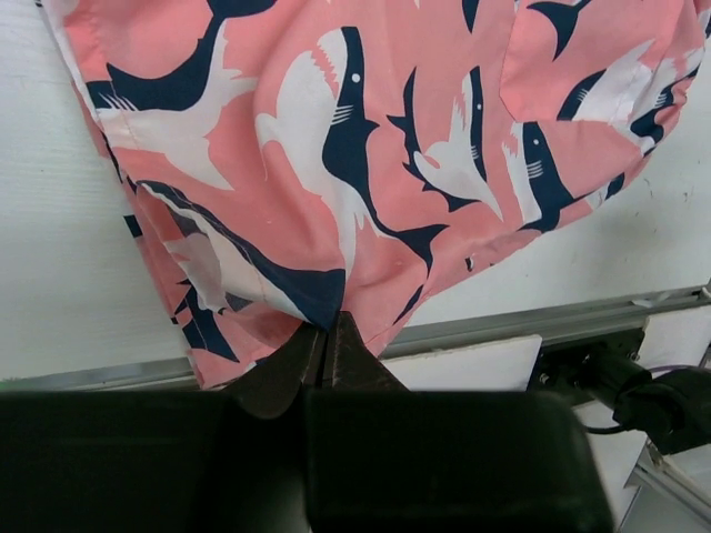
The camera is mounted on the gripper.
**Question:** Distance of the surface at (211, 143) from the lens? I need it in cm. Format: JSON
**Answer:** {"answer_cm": 23}

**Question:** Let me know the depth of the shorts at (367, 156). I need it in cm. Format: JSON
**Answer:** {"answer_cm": 26}

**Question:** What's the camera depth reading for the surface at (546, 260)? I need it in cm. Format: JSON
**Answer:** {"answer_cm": 45}

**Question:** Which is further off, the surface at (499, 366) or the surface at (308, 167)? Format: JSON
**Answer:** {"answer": "surface at (499, 366)"}

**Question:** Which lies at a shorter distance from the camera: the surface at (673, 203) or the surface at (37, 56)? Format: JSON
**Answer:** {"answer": "surface at (37, 56)"}

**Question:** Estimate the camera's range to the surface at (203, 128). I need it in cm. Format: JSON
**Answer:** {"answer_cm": 23}

